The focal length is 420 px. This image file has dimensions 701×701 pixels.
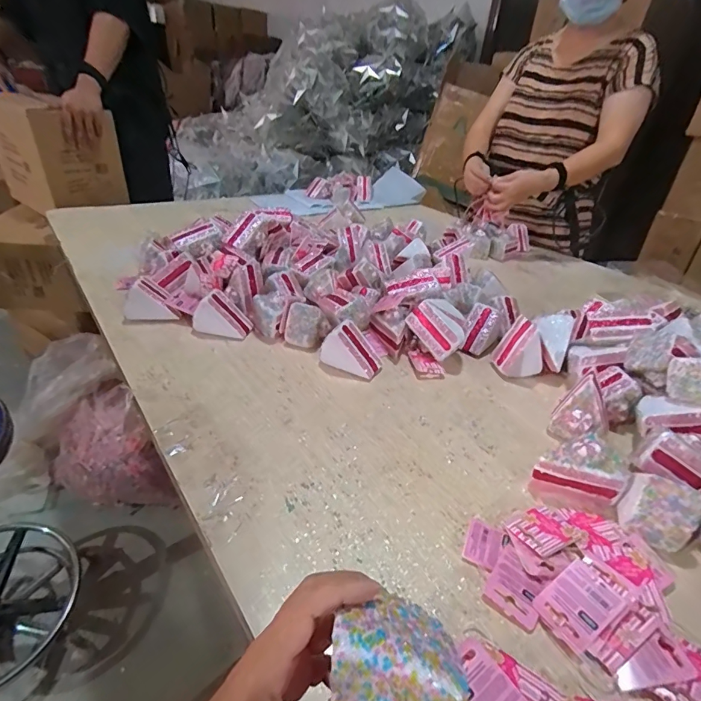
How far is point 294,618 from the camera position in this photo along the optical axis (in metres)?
0.215

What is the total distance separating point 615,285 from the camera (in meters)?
1.105

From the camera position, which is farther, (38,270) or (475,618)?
(38,270)

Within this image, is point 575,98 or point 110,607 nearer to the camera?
point 110,607

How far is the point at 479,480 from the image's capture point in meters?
0.485

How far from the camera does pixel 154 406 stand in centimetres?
55.2

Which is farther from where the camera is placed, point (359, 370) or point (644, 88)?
point (644, 88)

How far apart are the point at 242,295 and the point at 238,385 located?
0.210 meters

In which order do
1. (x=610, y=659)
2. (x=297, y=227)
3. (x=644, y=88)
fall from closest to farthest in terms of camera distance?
(x=610, y=659)
(x=297, y=227)
(x=644, y=88)

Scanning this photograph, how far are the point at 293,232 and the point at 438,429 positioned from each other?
2.066ft

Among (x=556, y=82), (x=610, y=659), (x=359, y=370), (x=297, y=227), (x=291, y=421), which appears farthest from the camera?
(x=556, y=82)

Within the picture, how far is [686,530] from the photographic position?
405mm

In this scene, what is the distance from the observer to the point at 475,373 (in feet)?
2.232

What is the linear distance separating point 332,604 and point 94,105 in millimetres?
1674

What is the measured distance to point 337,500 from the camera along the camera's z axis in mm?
444

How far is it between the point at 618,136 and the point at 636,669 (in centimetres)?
135.2

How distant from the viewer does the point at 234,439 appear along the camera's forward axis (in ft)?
1.666

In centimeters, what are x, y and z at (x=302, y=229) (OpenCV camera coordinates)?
(-11.9, -30.3, 103.6)

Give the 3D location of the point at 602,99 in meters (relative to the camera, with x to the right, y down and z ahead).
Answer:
(0.743, -0.740, 1.225)

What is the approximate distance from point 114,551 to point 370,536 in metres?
1.082

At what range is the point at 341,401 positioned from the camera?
0.586 metres

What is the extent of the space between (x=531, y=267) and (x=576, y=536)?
0.943 meters

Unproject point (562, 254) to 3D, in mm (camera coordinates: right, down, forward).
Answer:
(666, -301, 1302)
